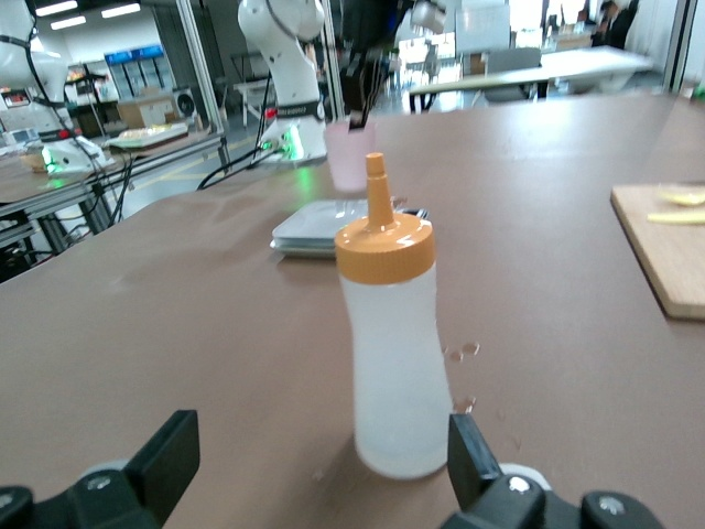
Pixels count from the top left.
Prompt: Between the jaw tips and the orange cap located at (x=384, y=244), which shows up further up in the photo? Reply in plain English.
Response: The orange cap located at (x=384, y=244) is further up in the photo.

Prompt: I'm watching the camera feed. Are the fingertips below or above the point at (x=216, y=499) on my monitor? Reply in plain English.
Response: In the picture, the fingertips are above the point at (x=216, y=499).

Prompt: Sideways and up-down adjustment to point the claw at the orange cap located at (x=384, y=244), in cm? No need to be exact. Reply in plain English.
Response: To point right at the orange cap located at (x=384, y=244), I need to shift 3 cm to the right and 6 cm up.

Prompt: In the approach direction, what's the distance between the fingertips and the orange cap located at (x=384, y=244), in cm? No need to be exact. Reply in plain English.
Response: The orange cap located at (x=384, y=244) lies ahead of the gripper tips, along the gripper axis, by 5 cm.

